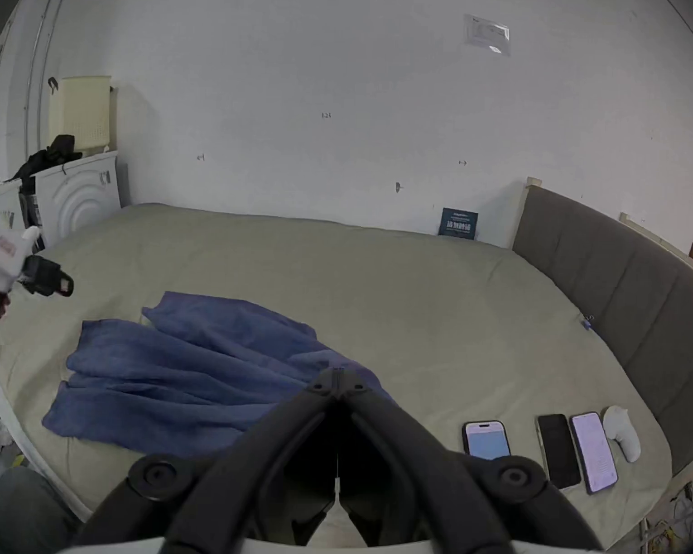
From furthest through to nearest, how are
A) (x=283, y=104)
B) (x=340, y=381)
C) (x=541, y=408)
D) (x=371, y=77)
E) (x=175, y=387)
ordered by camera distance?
1. (x=283, y=104)
2. (x=371, y=77)
3. (x=541, y=408)
4. (x=175, y=387)
5. (x=340, y=381)

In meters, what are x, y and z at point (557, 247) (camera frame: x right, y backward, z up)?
(0.722, -0.685, 0.087)

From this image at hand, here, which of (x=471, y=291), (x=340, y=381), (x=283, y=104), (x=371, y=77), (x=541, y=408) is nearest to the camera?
(x=340, y=381)

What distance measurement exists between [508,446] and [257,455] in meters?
0.410

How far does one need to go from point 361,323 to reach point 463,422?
273mm

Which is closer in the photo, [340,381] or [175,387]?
[340,381]

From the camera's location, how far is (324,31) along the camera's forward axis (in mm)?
738

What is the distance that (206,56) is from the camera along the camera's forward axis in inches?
31.30

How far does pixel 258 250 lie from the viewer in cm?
77.1

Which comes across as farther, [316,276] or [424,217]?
[424,217]

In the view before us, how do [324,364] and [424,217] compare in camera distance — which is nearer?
[324,364]

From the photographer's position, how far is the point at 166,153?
1.053m

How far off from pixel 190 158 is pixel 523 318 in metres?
1.517

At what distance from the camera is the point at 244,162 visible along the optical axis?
105.6 cm

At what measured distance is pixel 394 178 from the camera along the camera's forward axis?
1036 millimetres

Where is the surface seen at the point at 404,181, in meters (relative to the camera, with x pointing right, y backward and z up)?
(0.253, -1.037, 0.409)

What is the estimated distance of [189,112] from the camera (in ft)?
3.091

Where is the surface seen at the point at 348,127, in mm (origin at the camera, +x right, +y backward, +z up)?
(9, -950, 618)

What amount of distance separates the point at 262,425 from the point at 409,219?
1.129 meters

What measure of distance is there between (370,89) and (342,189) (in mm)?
454

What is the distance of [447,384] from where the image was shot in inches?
15.63

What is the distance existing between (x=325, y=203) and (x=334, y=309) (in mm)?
693

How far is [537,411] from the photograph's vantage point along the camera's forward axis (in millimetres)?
330
